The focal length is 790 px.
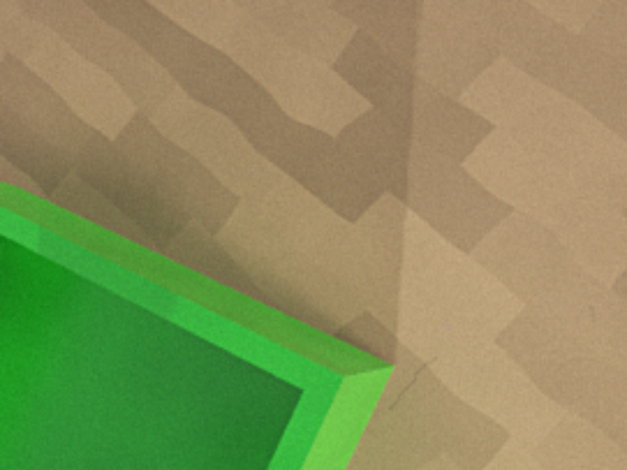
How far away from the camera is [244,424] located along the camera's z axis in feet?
0.565

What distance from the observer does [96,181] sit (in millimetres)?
191

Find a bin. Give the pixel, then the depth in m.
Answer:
(24, 394), 0.186 m

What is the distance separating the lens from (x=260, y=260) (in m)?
0.179

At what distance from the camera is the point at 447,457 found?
0.542ft
